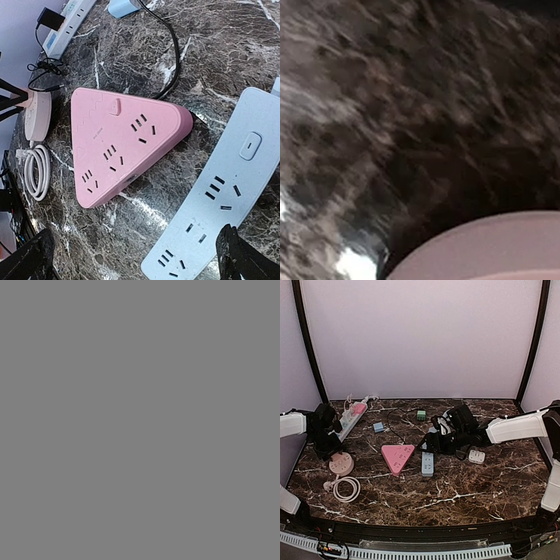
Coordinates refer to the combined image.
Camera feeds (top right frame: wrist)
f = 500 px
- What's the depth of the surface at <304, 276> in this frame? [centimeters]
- About 14.4 cm.
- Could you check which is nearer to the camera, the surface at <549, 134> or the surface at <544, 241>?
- The surface at <544, 241> sits closer.
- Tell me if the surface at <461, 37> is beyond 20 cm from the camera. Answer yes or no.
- no
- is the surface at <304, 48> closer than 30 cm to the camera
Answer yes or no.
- yes
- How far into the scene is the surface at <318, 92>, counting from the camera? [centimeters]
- I'd estimate 13.1 cm.
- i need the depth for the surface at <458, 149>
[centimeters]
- 13.2 cm or so.
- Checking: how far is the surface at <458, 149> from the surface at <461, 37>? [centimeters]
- I'd say 2.9 cm.
